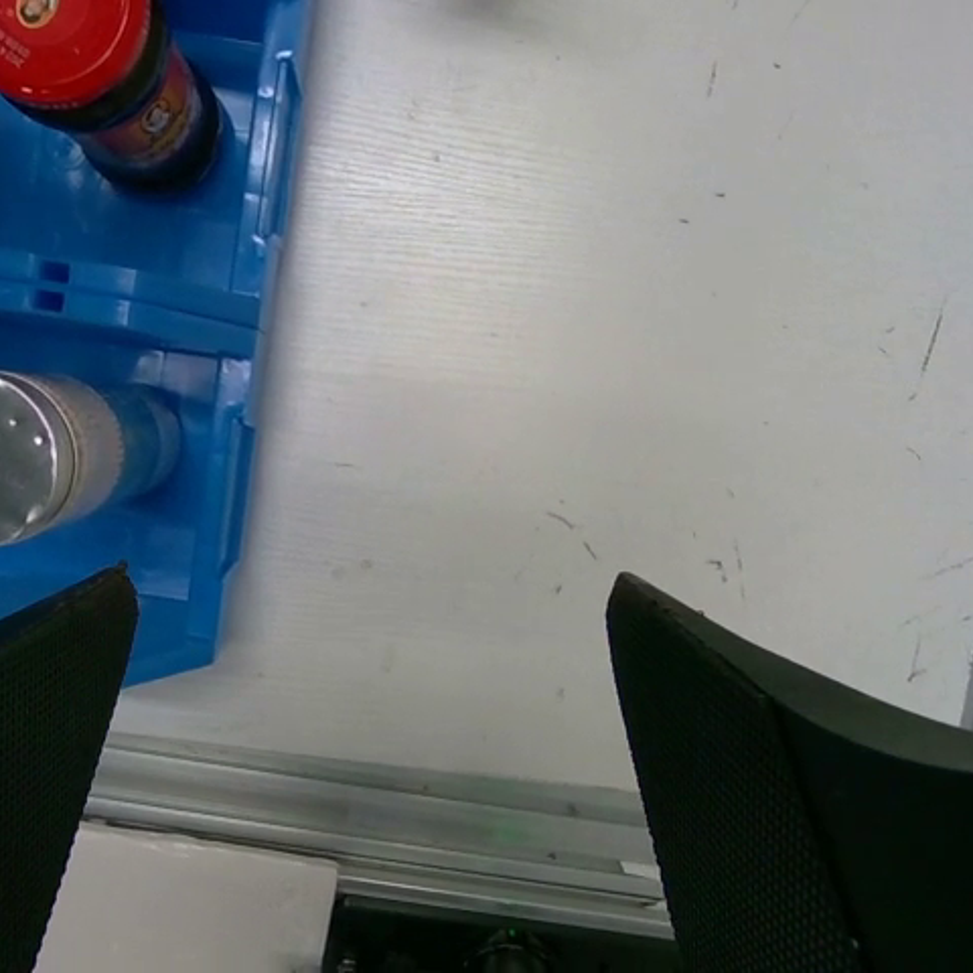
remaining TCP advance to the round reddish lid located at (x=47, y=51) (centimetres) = 18.9
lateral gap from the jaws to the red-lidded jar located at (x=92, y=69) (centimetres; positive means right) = -9.6
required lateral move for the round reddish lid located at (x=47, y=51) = left
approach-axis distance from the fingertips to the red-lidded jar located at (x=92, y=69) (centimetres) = 18.7
